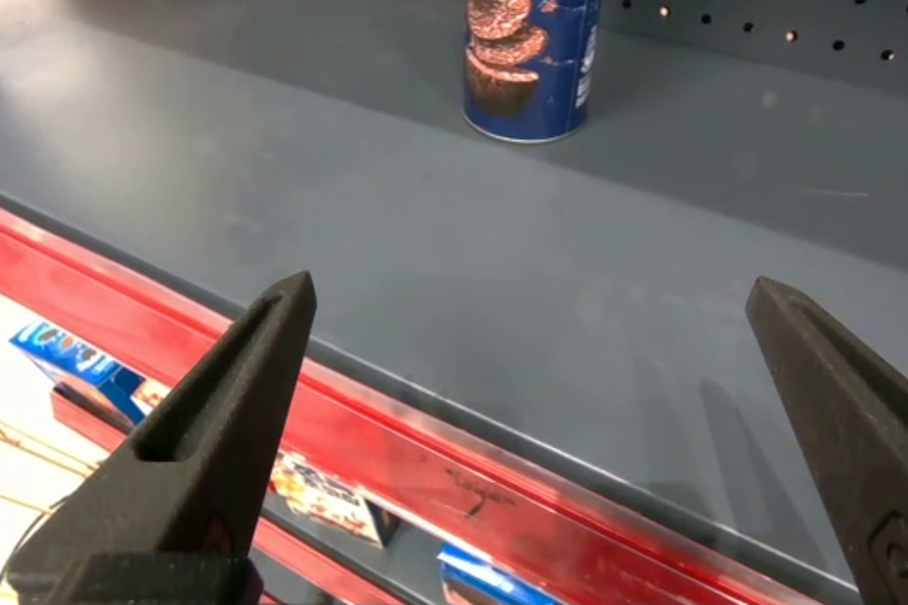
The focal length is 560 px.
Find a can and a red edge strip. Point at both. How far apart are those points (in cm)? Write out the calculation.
Can: pixel (529, 43), depth ~ 24.0 cm
Red edge strip: pixel (488, 500), depth ~ 17.4 cm
Gap in the image plane ~ 17.3 cm
Depth gap = 24.0 - 17.4 = 6.6 cm
Straight-line distance = sqrt(gap in the image plane**2 + depth gap**2) = sqrt(17.3**2 + 6.6**2) = 18.5 cm
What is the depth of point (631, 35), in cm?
33.8
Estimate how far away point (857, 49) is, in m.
0.32
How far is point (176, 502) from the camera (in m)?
0.07
